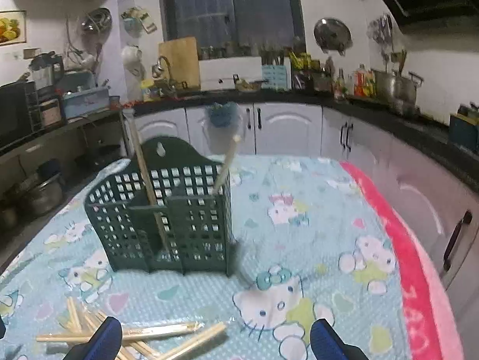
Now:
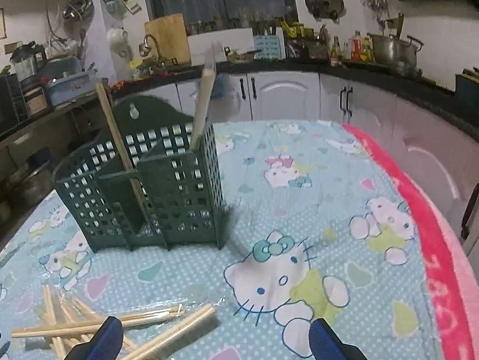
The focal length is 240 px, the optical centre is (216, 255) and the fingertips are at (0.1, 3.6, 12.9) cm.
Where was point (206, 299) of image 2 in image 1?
[218, 318]
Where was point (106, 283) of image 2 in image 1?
[127, 299]
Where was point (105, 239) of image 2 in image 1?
[126, 261]
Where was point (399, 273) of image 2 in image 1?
[378, 302]
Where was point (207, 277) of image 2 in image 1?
[218, 300]
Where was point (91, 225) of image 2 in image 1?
[113, 246]
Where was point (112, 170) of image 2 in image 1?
[140, 203]
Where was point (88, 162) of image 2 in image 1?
[113, 188]
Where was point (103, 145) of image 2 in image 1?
[129, 176]
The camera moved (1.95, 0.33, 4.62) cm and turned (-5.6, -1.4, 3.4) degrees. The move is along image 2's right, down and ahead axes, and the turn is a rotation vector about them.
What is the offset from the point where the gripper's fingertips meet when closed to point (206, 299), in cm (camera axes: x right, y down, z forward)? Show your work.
Same point in image 1: (218, 318)
Lens distortion: small
With the camera's turn undone = (218, 318) rotated by (5.6, 1.4, -3.4) degrees = (227, 293)
Parallax in x = 227 - 206 = 21 px
Pixels from centre = 227 - 216 = 11 px
Depth = (focal length * move right - pixels from centre * move ahead) / parallax = (240 * 1.95 - 11 * 4.62) / 21 = (468 - 50.82) / 21 = 417.18 / 21 = 19.9 cm
Right of the camera = (x - centre x) * depth / focal length = (206 - 216) * 19.9 / 240 = -0.8 cm
Down from the camera = (y - centre y) * depth / focal length = (299 - 255) * 19.9 / 240 = 3.6 cm
From the fingertips = (right, down, depth) - fingertips = (-0.8, 3.6, 19.9) - (0.1, 3.6, 12.9) = (-0.9, 0.0, 7.0) cm
Between the fingers? no
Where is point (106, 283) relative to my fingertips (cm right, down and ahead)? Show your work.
Same point in image 1: (127, 299)
Lens distortion: too large to triangulate
Estimated depth: about 24.1 cm
Right of the camera: about -12.0 cm
Down from the camera: about 3.0 cm
From the fingertips = (right, down, depth) - fingertips = (-12.0, 3.0, 24.1) - (0.1, 3.6, 12.9) = (-12.1, -0.6, 11.2) cm
Between the fingers? no
